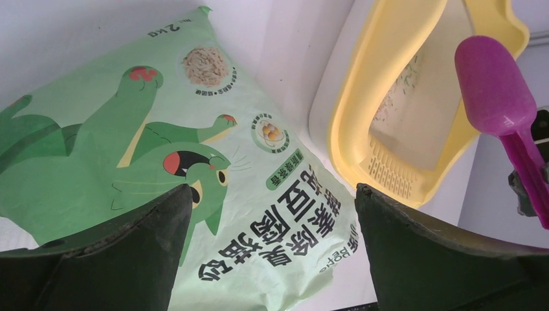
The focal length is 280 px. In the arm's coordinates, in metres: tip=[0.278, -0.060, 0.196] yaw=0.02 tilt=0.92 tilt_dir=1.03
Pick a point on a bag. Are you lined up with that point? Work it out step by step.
Bag: pixel (156, 120)
Going straight down, the gripper lands at: (214, 167)
Gap right in the picture ≈ -0.034 m
Gap up in the picture ≈ 0.037 m
Picture right, in the arm's axes = (cos(yaw), sin(yaw)) = (cos(0.02), sin(0.02)) = (1.000, 0.020)
Picture up, in the arm's axes = (-sin(yaw), cos(yaw)) = (-0.020, 1.000)
Move = gap right × picture right + gap up × picture up = -0.034 × (1.000, 0.020) + 0.037 × (-0.020, 1.000) = (-0.035, 0.036) m
New position = tip + move = (0.278, -0.060) + (-0.035, 0.036) = (0.243, -0.024) m
Distance to move = √((-0.035)² + 0.036²) = 0.050 m
Lined up (within 0.02 m)? 0.050 ≥ 0.02, so no
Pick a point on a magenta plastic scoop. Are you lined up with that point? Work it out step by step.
Magenta plastic scoop: pixel (498, 98)
Going straight down, the gripper lands at: (214, 167)
Gap right in the picture ≈ 0.278 m
Gap up in the picture ≈ 0.057 m
Picture right, in the arm's axes = (cos(yaw), sin(yaw)) = (cos(0.02), sin(0.02)) = (1.000, 0.020)
Picture up, in the arm's axes = (-sin(yaw), cos(yaw)) = (-0.020, 1.000)
Move = gap right × picture right + gap up × picture up = 0.278 × (1.000, 0.020) + 0.057 × (-0.020, 1.000) = (0.277, 0.063) m
New position = tip + move = (0.278, -0.060) + (0.277, 0.063) = (0.555, 0.003) m
Distance to move = √(0.277² + 0.063²) = 0.284 m
Lined up (within 0.02 m)? 0.284 ≥ 0.02, so no
